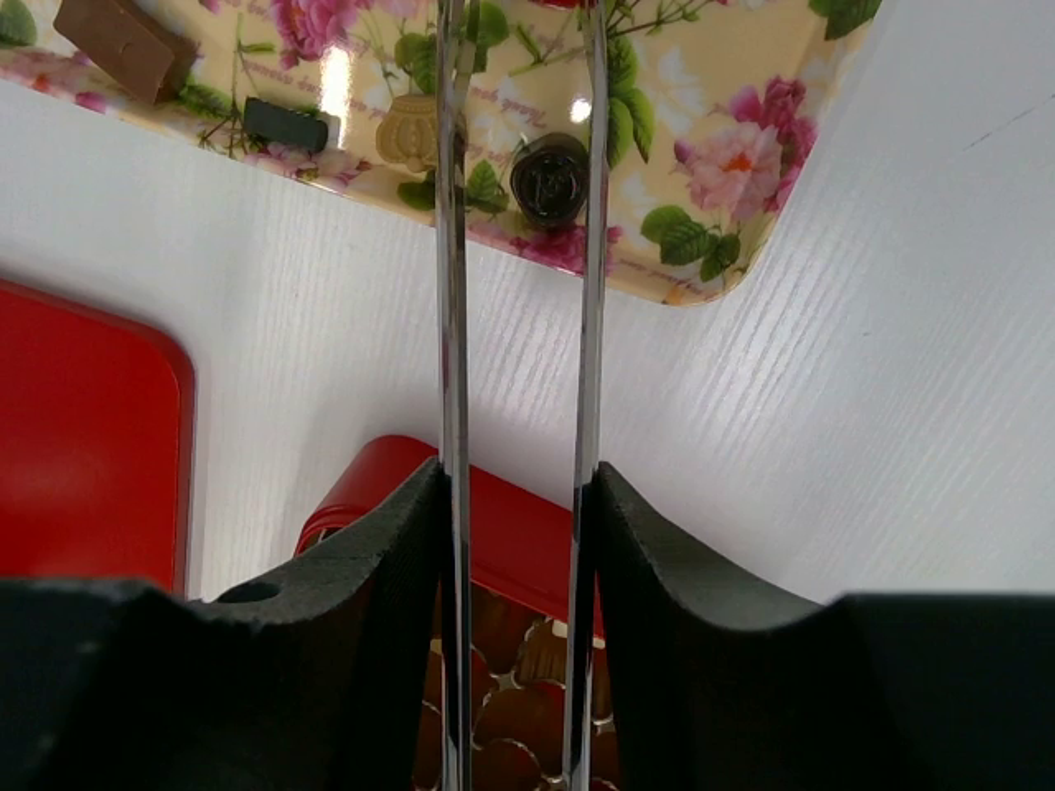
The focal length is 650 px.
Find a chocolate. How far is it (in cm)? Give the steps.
Location: (281, 124)
Edge pixels: (244, 113), (327, 139)
Span in pixels = √((327 − 244)² + (139 − 113)²) = 87 px
Real span ≈ 2.9 cm
Distance from the camera = focal length × real span / span in pixels = 650 × 2.9 / 87 = 21.7 cm
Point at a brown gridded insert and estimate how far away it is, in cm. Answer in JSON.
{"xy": [518, 651], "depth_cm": 24.8}
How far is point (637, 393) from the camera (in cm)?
24.4
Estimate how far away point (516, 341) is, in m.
0.24
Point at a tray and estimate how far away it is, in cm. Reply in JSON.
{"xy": [722, 86], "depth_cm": 19.5}
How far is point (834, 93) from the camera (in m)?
0.18
